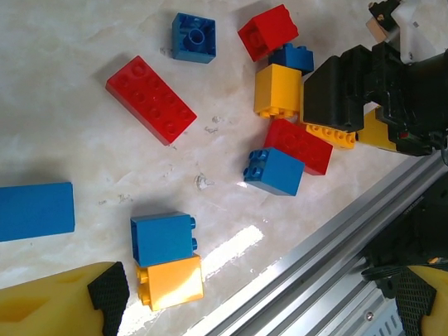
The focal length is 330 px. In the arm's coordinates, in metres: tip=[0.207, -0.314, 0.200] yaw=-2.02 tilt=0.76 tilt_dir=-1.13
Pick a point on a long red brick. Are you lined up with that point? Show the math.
Long red brick: pixel (151, 99)
Going straight down, the gripper lands at: (147, 231)
Error right in the image ~ 0.001 m
Error up in the image ~ 0.097 m
Image right, in the arm's axes = (cos(yaw), sin(yaw)) = (cos(-2.02), sin(-2.02)) = (-0.434, -0.901)
Image up, in the arm's axes = (-sin(yaw), cos(yaw)) = (0.901, -0.434)
Move = error right * image right + error up * image up = 0.001 * (-0.434, -0.901) + 0.097 * (0.901, -0.434) = (0.087, -0.043) m
New position = tip + move = (0.207, -0.314) + (0.087, -0.043) = (0.294, -0.357) m
Distance to move = sqrt(0.087**2 + (-0.043)**2) = 0.097 m
Lined up (within 0.02 m)? 0.097 >= 0.02, so no
